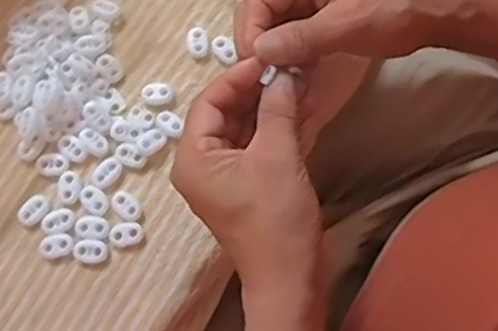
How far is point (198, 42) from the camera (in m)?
0.448
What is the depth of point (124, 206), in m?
0.415
